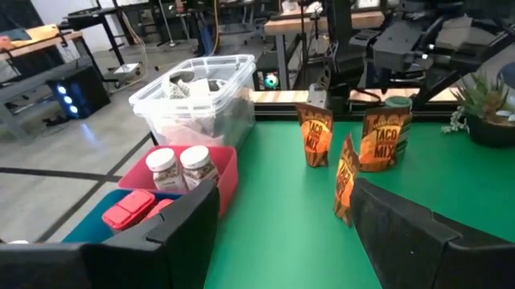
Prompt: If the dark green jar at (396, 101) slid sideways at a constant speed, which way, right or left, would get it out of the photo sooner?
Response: right

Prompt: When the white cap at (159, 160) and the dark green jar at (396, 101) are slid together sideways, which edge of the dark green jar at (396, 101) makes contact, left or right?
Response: left

